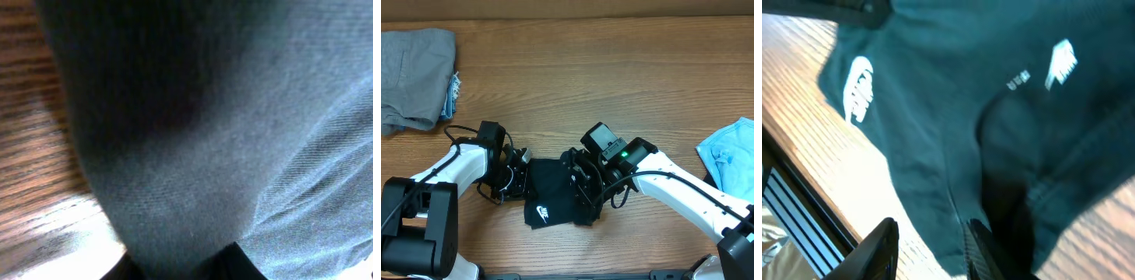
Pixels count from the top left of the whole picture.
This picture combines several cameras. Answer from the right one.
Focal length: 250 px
[request] I want to know how far the shirt seen at x=940, y=101 is from the camera. Roughly is fine. Reply in plain English.
[reply] The shirt seen at x=940, y=101 is at a depth of 0.16 meters.
[request] What's the depth of the logo seen at x=858, y=88 in this frame? Roughly is fine. Reply in plain English.
[reply] The logo seen at x=858, y=88 sits 0.19 meters from the camera.
[request] How far does the camera sit from the spot at pixel x=1022, y=147? Roughly is fine. Reply in plain English.
[reply] The spot at pixel x=1022, y=147 appears at a camera distance of 0.14 meters.
[request] Next, the distance between the shirt seen at x=940, y=101 and the logo seen at x=858, y=88. Roughly is fine. Reply in plain English.
[reply] A string stretched from the shirt seen at x=940, y=101 to the logo seen at x=858, y=88 would measure 0.07 meters.
[request] Q: distance between the spot at pixel x=1047, y=114 and the spot at pixel x=863, y=11? Roughly is fine. Reply in plain English.
[reply] The vector from the spot at pixel x=1047, y=114 to the spot at pixel x=863, y=11 has a length of 0.12 meters.
[request] how far the spot at pixel x=1052, y=157 from the spot at pixel x=1080, y=30
Roughly is fine. Reply in plain English.
[reply] In the real scene, the spot at pixel x=1052, y=157 and the spot at pixel x=1080, y=30 are separated by 0.06 meters, point to point.
